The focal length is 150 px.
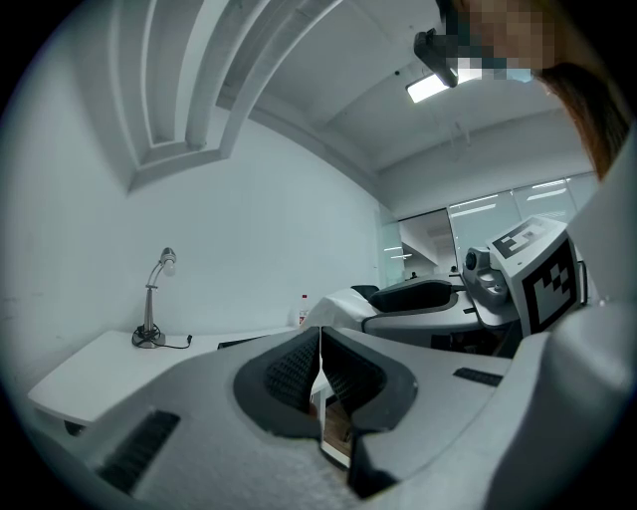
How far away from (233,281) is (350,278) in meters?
1.08

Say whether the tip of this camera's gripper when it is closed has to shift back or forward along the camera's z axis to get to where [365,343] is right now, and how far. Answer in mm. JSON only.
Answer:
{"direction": "back", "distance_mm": 35}

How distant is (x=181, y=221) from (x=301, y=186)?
928mm

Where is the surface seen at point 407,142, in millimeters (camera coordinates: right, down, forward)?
(1540, -1950, 2065)

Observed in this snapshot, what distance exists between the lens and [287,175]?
1146 millimetres

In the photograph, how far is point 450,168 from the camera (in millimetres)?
1857

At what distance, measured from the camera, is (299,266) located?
1.11m

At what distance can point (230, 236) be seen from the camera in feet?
2.67

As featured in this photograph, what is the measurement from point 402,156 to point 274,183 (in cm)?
258.4

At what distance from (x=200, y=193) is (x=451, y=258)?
161.41 inches

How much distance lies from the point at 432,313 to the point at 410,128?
9.822ft

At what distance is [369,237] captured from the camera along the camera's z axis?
6.156 feet

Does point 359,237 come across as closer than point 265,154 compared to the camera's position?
No

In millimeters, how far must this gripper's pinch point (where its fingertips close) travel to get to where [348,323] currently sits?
30

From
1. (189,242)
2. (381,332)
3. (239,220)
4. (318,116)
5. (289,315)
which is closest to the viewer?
(381,332)

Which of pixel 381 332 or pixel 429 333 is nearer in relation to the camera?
pixel 429 333

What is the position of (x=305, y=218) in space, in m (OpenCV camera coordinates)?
(-0.121, -0.289, 1.209)

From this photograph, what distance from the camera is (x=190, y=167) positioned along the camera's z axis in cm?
67.0

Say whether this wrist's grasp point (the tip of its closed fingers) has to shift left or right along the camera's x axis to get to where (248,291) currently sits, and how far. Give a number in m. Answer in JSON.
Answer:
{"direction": "left", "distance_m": 0.436}

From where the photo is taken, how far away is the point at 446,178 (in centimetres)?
191.5

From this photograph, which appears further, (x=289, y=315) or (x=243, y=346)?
(x=289, y=315)

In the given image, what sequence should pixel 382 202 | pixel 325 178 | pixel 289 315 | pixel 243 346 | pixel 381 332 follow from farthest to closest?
pixel 382 202
pixel 325 178
pixel 289 315
pixel 381 332
pixel 243 346

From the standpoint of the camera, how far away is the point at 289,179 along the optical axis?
115.5cm

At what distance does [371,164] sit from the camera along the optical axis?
8.527ft

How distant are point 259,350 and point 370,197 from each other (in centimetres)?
234.6

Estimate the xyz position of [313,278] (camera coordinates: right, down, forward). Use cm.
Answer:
(-5.3, 19.5, 117.7)

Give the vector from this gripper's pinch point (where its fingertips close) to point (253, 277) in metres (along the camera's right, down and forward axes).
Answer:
(-0.415, 0.091, 0.762)
